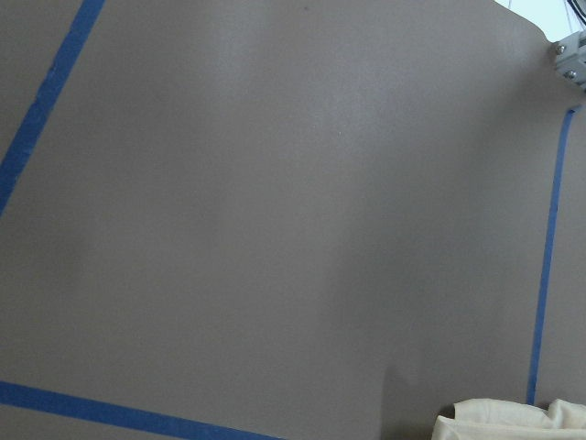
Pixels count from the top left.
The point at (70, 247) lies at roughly 0.223 m from the camera.
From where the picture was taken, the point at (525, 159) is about 0.379 m away.
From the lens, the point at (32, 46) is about 0.228 m away.
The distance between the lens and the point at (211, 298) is 0.250 m.
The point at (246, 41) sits 0.281 m from the camera.
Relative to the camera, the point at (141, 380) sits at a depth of 0.229 m.
